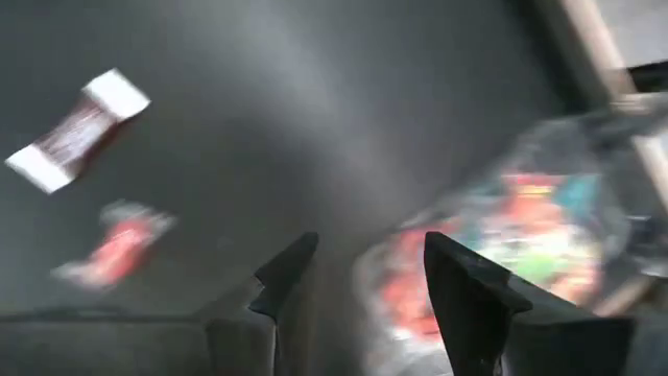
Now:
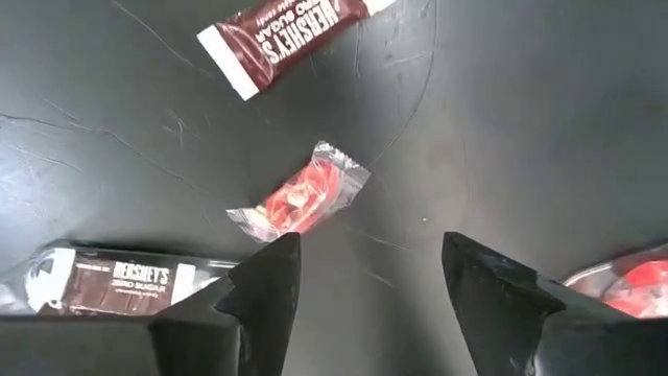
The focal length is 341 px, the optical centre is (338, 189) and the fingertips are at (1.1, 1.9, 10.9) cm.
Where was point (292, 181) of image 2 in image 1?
[111, 235]
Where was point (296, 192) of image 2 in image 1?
[123, 240]
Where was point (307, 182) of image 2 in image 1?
[127, 231]
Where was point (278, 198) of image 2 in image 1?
[106, 249]
